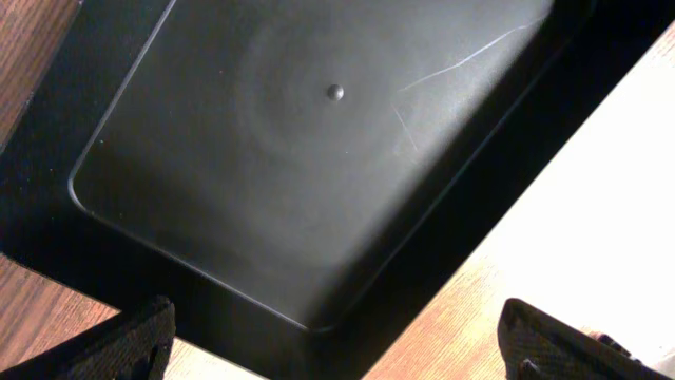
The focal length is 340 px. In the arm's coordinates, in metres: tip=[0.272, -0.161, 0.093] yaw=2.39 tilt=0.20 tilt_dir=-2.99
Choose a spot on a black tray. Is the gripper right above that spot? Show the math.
Black tray: at (289, 200)
Where the gripper would land: (312, 203)
Error right in the image ~ -0.013 m
Error up in the image ~ 0.002 m
Image right, in the arm's axes = (cos(yaw), sin(yaw)) = (cos(2.39), sin(2.39)) = (-0.731, 0.683)
Image up, in the arm's axes = (-sin(yaw), cos(yaw)) = (-0.683, -0.731)
Move = error right * image right + error up * image up = -0.013 * (-0.731, 0.683) + 0.002 * (-0.683, -0.731) = (0.008, -0.010) m
New position = tip + move = (0.272, -0.161) + (0.008, -0.010) = (0.280, -0.171) m
Length of the move = sqrt(0.008**2 + (-0.010)**2) = 0.013 m
Lined up (within 0.02 m)? 0.013 < 0.02, so yes
